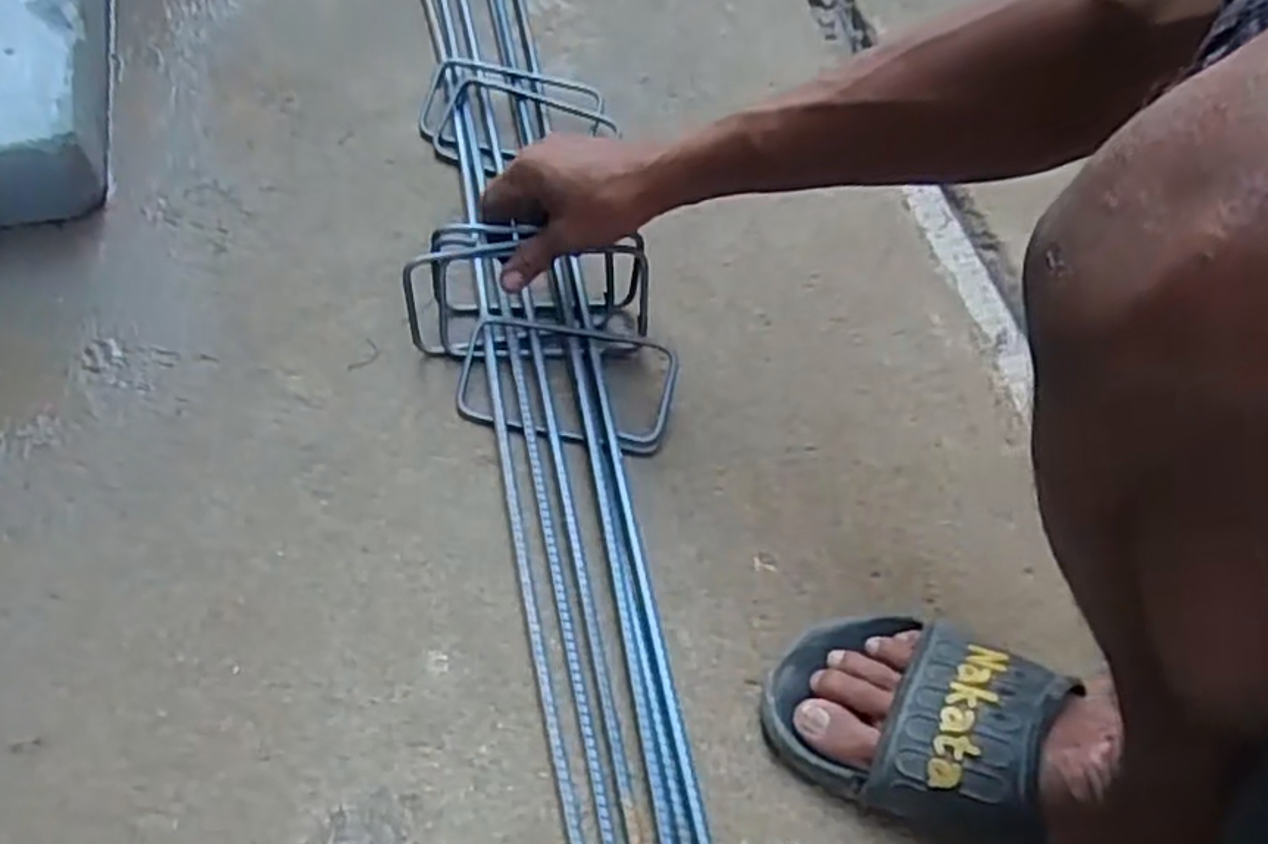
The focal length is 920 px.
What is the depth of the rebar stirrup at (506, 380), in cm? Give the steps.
Endpoints: (456, 372), (675, 400)
True size ≈ 15.0 cm
Size in pixels = sqrt((675 - 456)^2 + (400 - 372)^2) = 221 px
Depth = focal length * true size / size in pixels = 920 * 15.0 / 221 = 62.4 cm
